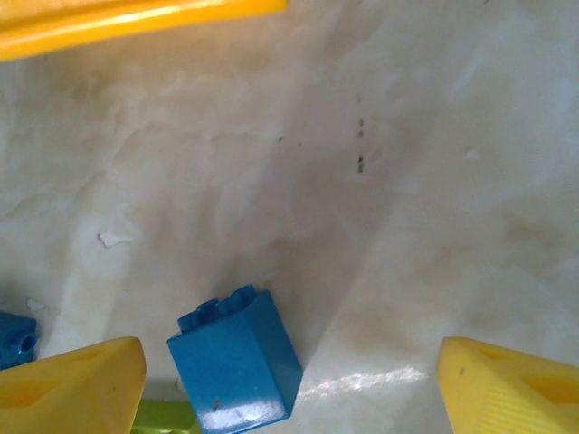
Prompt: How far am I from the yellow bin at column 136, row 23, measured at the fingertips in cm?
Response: Looks like 11.9 cm.

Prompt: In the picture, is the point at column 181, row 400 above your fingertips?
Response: No.

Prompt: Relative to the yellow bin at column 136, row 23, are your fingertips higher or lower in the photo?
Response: In the photo, the fingertips appear lower than the yellow bin at column 136, row 23.

